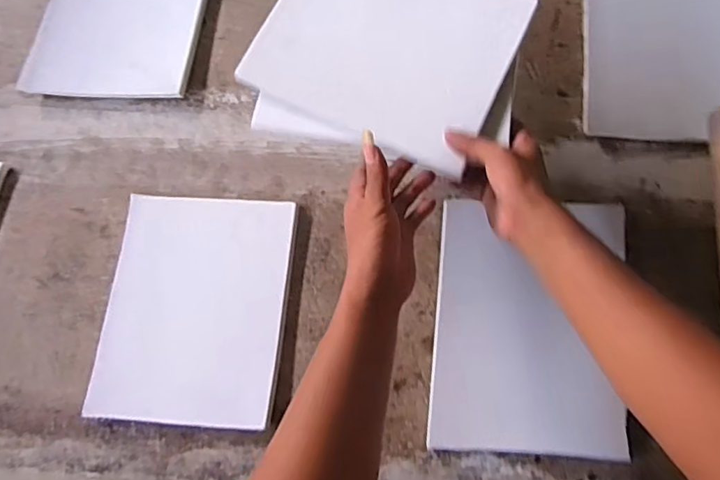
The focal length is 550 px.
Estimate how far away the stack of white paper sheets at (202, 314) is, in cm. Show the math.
Edges: (204, 198), (177, 427)
Actual size: about 27.2 cm
Apparent size = sqrt((204 - 177)^2 + (427 - 198)^2) = 231 px
Depth = focal length * actual size / apparent size = 550 * 27.2 / 231 = 64.8 cm
